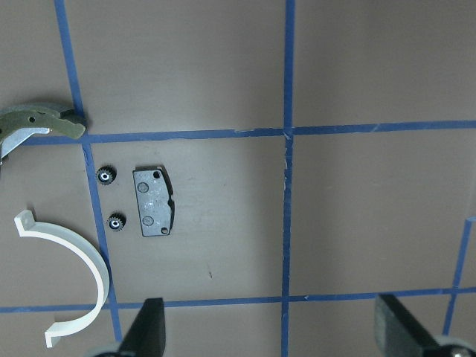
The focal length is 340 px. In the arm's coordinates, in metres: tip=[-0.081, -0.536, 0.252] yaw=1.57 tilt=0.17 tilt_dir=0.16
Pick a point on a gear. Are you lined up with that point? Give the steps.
Gear: pixel (106, 174)
Spot straight below the gripper: (245, 165)
Gap right in the image ≈ -0.166 m
Gap up in the image ≈ -0.005 m
Image right, in the arm's axes = (cos(yaw), sin(yaw)) = (cos(1.57), sin(1.57)) = (0.001, 1.000)
Image up, in the arm's axes = (-sin(yaw), cos(yaw)) = (-1.000, 0.001)
Move = gap right · image right + gap up · image up = -0.166 · (0.001, 1.000) + (-0.005) · (-1.000, 0.001) = (0.005, -0.166) m
Target = tip + move = (-0.081, -0.536) + (0.005, -0.166) = (-0.076, -0.702) m
Length of the move = √(0.005² + (-0.166)²) = 0.166 m
Lined up (within 0.02 m)? 0.166 ≥ 0.02, so no
